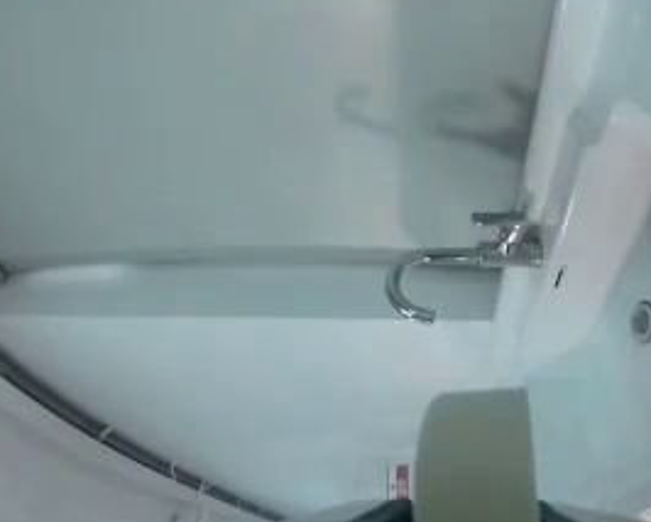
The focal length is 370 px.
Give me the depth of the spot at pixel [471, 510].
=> 72 mm.
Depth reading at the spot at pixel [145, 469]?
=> 2150 mm.
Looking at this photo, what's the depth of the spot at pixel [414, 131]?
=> 663 mm.
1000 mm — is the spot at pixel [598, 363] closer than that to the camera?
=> Yes.
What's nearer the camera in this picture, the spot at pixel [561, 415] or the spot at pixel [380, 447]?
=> The spot at pixel [561, 415].
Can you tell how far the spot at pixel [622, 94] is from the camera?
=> 305 mm.
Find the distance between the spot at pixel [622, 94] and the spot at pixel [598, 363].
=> 470 mm.
